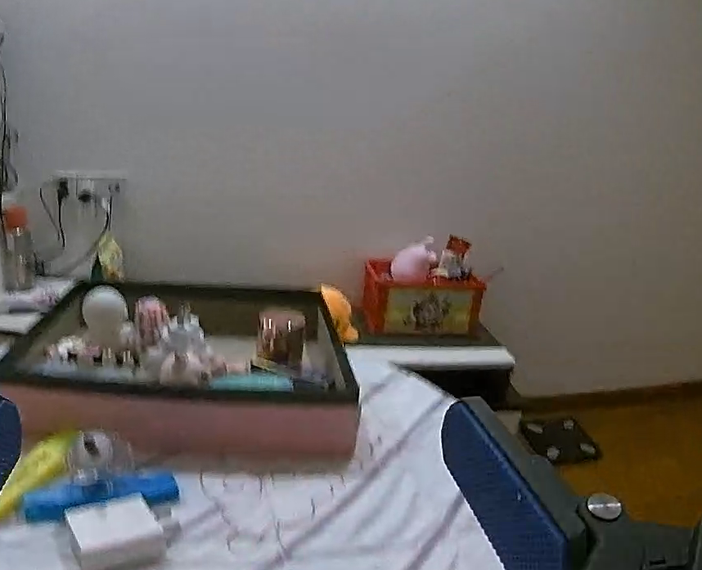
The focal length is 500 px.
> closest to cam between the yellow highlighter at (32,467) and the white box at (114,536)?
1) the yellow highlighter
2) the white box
2)
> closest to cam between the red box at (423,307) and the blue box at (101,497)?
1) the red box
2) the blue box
2)
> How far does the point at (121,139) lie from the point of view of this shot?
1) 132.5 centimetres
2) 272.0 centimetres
1)
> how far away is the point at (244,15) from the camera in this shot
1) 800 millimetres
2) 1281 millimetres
2)
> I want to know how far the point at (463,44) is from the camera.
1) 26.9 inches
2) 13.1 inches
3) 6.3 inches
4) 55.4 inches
4)
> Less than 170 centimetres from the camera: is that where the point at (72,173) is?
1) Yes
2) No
1)
